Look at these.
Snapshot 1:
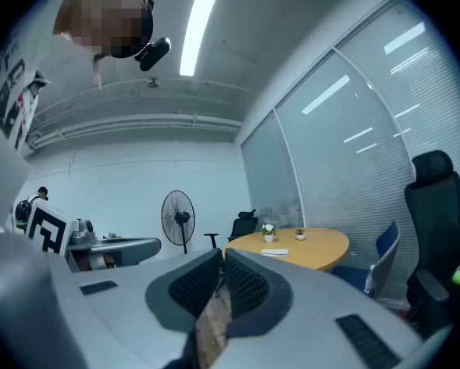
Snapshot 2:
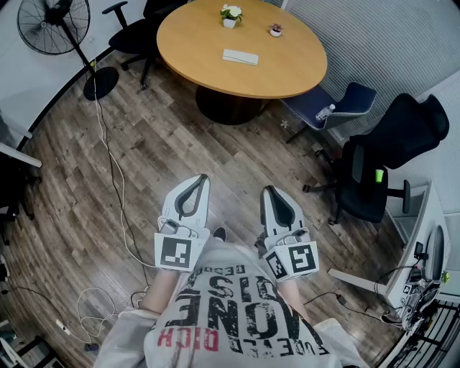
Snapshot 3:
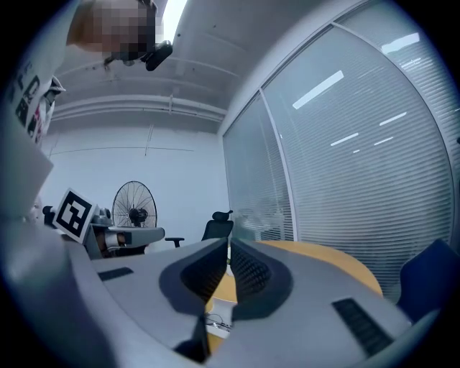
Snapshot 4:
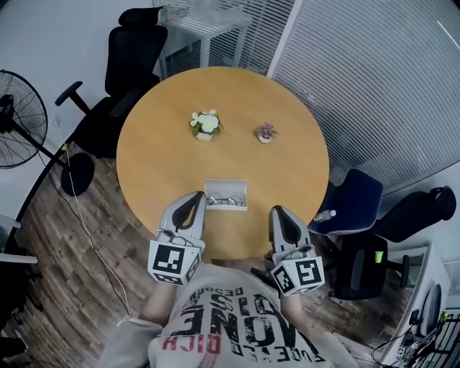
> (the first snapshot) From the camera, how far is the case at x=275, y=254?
Roughly 0.62 m from the viewpoint.
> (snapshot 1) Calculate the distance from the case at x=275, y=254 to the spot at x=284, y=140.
The distance is about 1.37 m.
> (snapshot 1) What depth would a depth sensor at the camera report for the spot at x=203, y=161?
It's roughly 2.37 m from the lens.
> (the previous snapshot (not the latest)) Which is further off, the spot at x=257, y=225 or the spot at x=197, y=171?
The spot at x=197, y=171 is further.
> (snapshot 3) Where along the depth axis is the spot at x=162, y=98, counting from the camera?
Close to 1.27 m.
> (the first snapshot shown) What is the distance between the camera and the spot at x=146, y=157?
It's about 1.97 m away.
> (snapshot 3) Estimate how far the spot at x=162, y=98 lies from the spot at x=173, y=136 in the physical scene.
They're about 0.70 m apart.
